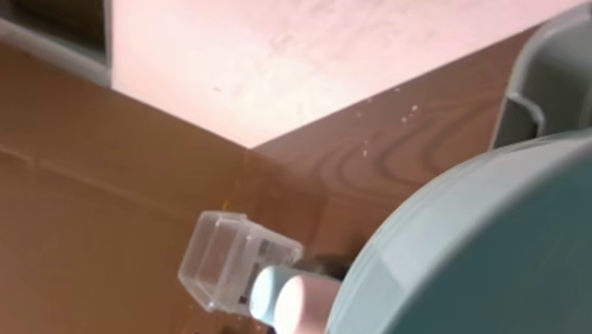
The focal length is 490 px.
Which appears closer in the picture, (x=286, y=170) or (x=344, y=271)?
(x=344, y=271)

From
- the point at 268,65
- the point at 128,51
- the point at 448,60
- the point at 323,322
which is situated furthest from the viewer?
the point at 128,51

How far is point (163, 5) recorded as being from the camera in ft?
2.147

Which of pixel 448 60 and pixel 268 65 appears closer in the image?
pixel 448 60

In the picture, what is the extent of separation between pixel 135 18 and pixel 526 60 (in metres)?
0.624

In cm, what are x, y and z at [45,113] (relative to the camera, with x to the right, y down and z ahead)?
(-55.7, -11.7, 113.4)

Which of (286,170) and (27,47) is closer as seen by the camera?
(286,170)

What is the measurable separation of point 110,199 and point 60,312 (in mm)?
276

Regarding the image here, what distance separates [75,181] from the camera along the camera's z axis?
3.746 feet

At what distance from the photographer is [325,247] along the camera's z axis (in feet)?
2.025

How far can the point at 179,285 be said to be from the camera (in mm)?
1200

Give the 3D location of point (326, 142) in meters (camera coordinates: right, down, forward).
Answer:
(0.049, -0.038, 0.766)

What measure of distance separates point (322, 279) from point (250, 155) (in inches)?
32.71

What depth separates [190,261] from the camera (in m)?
0.905

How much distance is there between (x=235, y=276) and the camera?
2.054 ft

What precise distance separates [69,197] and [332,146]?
70.2cm

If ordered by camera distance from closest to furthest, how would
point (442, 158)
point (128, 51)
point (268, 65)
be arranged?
point (442, 158) → point (268, 65) → point (128, 51)

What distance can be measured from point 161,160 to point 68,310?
0.403 m

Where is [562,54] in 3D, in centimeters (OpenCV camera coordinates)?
(13.2, -5.6, 23.8)

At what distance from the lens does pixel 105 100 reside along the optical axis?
3.872 ft

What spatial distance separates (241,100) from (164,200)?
418 millimetres

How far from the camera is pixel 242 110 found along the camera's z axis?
97.3 cm

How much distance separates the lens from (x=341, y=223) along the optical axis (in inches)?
23.68
